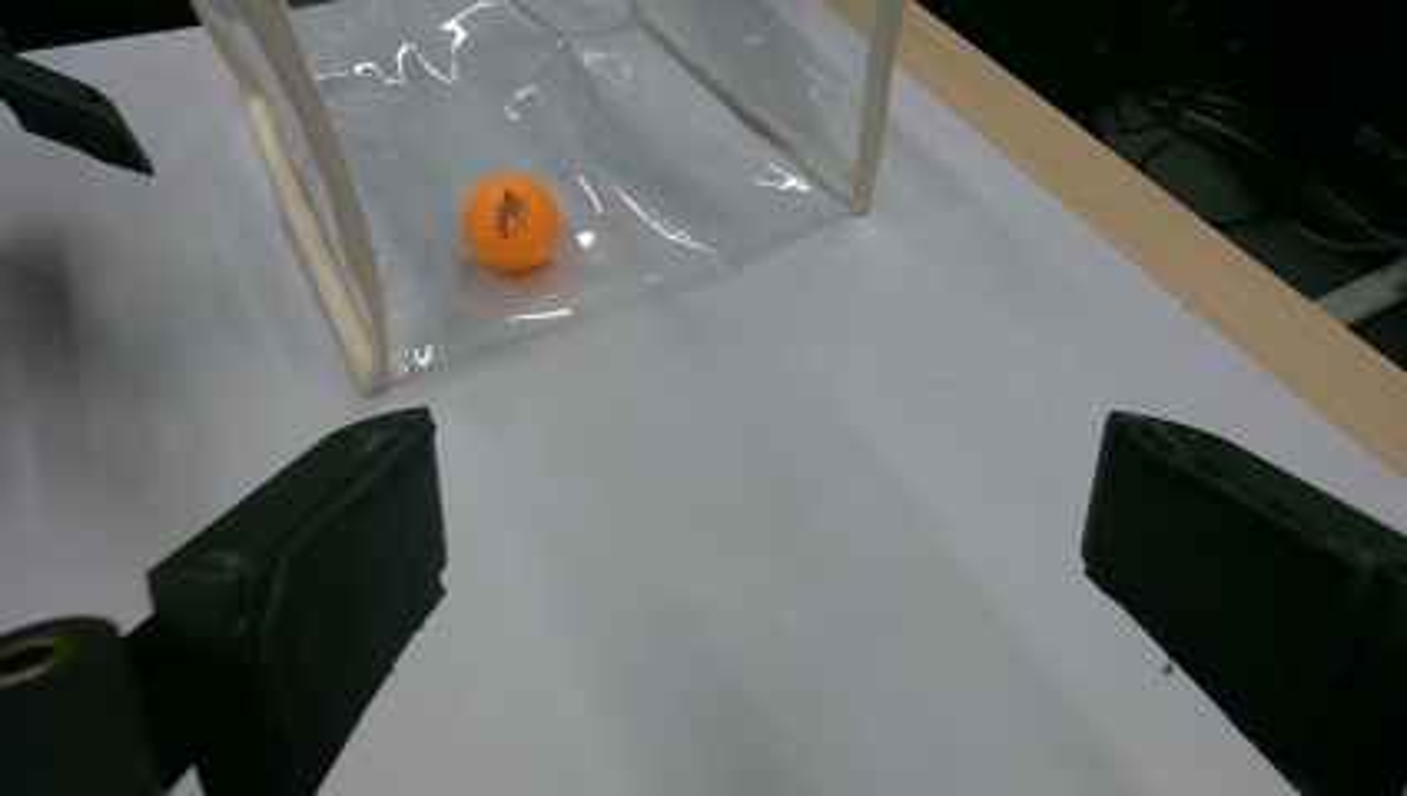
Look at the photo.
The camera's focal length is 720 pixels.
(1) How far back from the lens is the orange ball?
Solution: 29.1cm
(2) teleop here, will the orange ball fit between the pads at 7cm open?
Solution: yes
